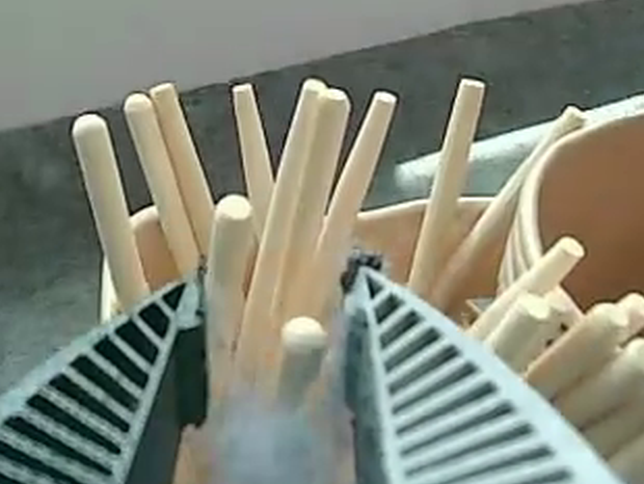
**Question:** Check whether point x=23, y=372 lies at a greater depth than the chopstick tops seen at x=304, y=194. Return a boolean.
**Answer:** True

